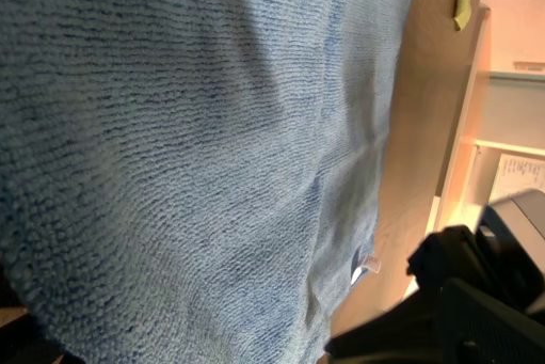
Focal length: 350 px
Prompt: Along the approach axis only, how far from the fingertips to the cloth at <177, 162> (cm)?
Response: ~2.5 centimeters

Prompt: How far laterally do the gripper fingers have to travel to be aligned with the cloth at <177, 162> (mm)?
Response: left 29 millimeters

